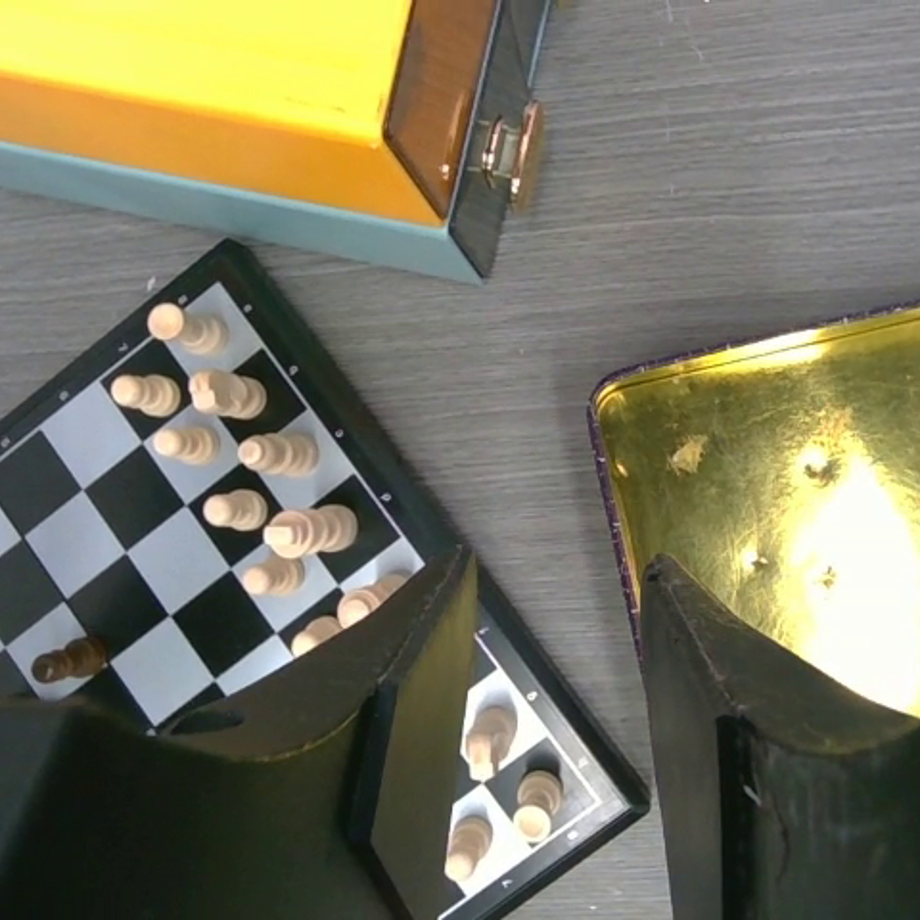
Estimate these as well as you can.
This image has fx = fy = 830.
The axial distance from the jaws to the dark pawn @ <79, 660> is 67 millimetres.
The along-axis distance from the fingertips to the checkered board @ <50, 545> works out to 110 millimetres.
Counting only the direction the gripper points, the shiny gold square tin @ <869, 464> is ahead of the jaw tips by 127 millimetres.
